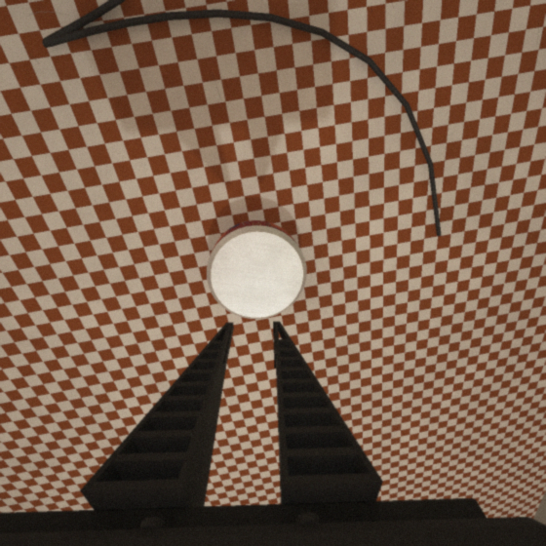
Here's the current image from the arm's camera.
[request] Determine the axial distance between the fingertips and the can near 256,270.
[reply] 7.5 cm or so.
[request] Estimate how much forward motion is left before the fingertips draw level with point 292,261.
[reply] 7.8 cm along the approach axis.
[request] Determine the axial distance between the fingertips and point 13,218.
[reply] 9.8 cm from the fingertips.
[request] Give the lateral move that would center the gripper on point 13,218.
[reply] 20.3 cm to the left, approximately.
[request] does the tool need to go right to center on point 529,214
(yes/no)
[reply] Yes
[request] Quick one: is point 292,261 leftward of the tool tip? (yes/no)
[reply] No
